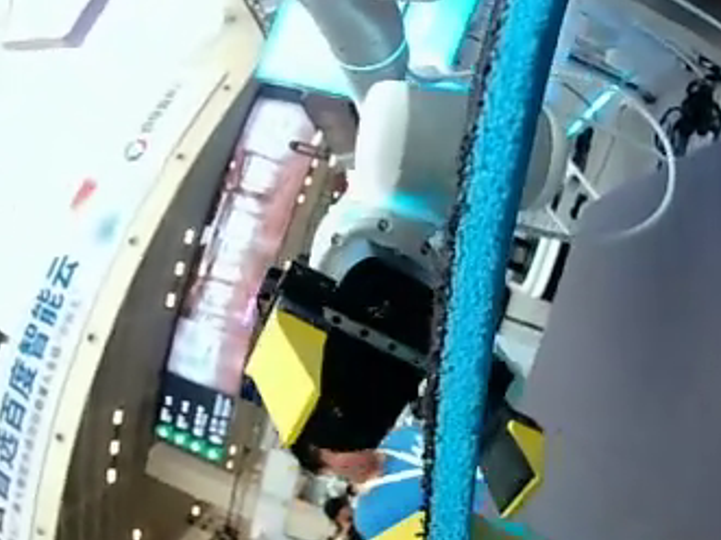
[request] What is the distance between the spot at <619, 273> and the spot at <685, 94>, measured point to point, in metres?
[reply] The Euclidean distance from the spot at <619, 273> to the spot at <685, 94> measures 2.126 m.
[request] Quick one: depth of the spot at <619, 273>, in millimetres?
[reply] The distance between the lens and the spot at <619, 273> is 662 mm.
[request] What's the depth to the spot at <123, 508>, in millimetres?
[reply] In this image, the depth of the spot at <123, 508> is roughly 6442 mm.
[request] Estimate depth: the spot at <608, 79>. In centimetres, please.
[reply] Measured from the camera, the spot at <608, 79> is 266.3 cm away.
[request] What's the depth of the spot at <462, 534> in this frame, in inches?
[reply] The spot at <462, 534> appears at a camera distance of 2.2 in.
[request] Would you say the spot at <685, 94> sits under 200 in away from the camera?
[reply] yes
